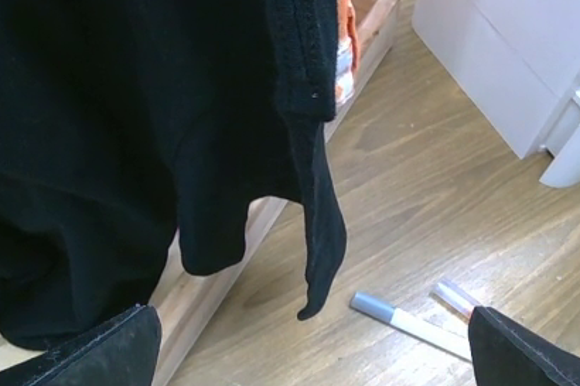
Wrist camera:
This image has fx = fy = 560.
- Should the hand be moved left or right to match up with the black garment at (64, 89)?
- It's left for the black garment at (64, 89).
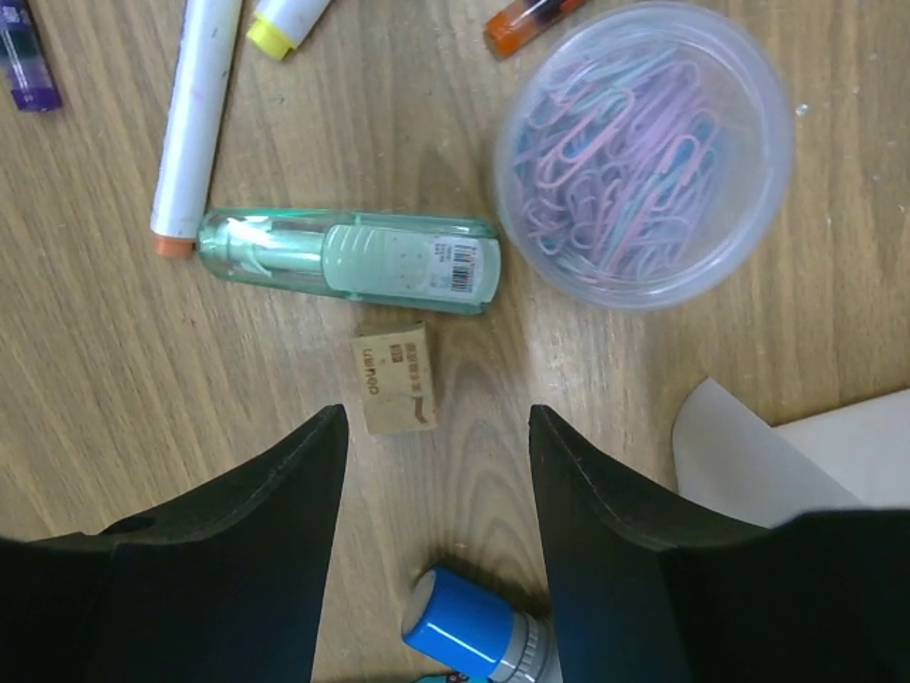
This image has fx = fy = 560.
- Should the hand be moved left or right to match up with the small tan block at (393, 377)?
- It's left for the small tan block at (393, 377).
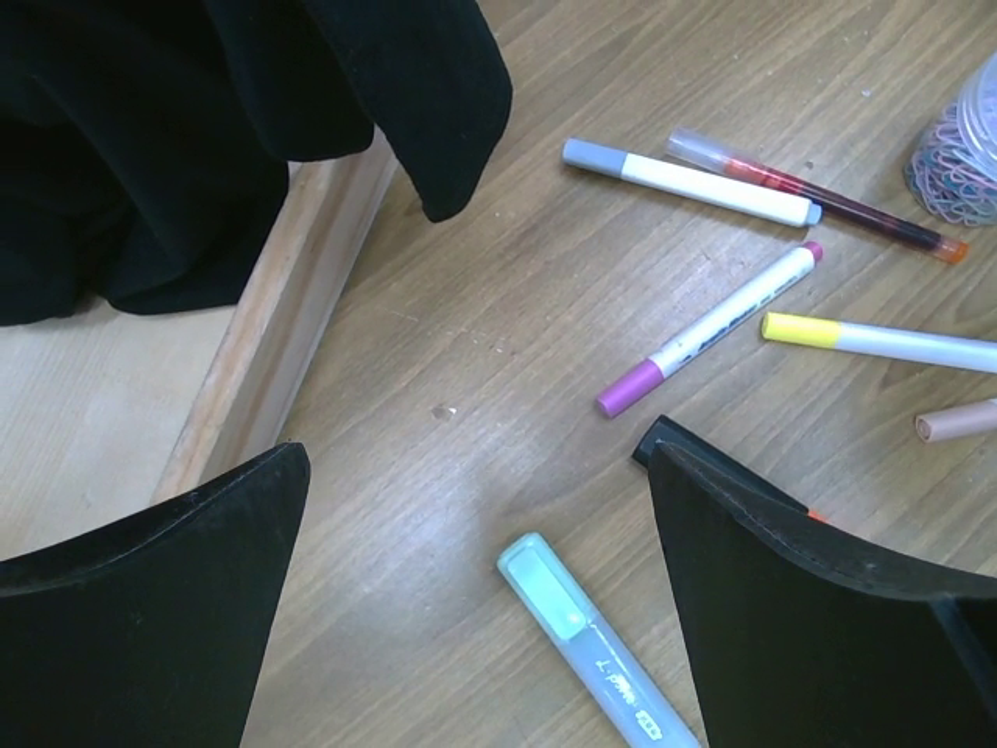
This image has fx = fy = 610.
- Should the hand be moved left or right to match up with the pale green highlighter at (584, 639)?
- It's right for the pale green highlighter at (584, 639).
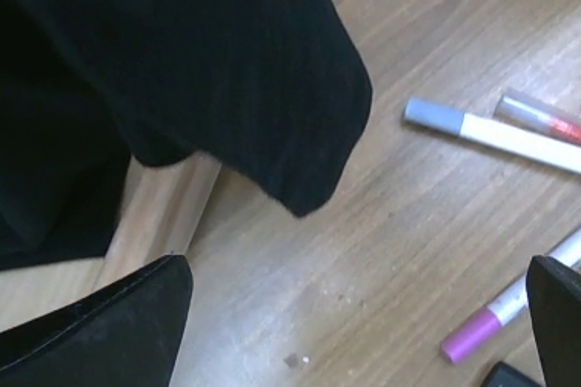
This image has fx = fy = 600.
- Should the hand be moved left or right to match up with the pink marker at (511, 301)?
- It's right for the pink marker at (511, 301).
